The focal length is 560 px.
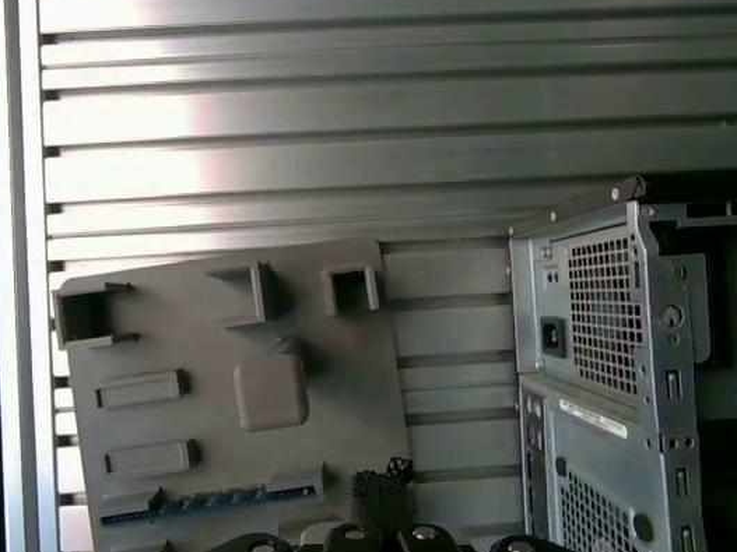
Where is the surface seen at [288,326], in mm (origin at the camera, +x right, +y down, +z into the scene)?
(-54, 34, 371)

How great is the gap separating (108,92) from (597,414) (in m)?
0.366

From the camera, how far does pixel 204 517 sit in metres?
0.362

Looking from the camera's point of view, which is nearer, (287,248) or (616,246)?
(616,246)

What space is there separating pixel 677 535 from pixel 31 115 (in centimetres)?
43.9

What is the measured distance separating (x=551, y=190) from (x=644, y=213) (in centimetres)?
17.3

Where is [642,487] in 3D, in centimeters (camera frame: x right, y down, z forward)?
(11.2, 8.7, 23.0)

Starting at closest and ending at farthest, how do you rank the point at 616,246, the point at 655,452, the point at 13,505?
1. the point at 655,452
2. the point at 616,246
3. the point at 13,505

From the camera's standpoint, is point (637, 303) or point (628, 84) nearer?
point (637, 303)

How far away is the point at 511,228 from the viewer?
37.4 cm

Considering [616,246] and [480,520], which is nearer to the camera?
[616,246]

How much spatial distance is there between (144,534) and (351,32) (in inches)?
14.59

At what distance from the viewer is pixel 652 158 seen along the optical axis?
398 mm

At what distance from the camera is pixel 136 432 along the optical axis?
0.361m

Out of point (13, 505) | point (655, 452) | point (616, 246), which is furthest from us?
point (13, 505)

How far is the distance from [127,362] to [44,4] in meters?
0.257

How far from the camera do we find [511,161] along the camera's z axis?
392mm

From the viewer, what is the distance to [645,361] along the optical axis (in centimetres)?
22.3

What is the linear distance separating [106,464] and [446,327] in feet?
0.795

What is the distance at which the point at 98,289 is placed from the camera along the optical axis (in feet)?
1.076

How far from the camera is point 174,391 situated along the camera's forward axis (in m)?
0.355

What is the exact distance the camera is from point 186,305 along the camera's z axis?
367 mm

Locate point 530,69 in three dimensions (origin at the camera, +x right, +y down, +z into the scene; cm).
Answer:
(11.4, -14.6, 39.5)
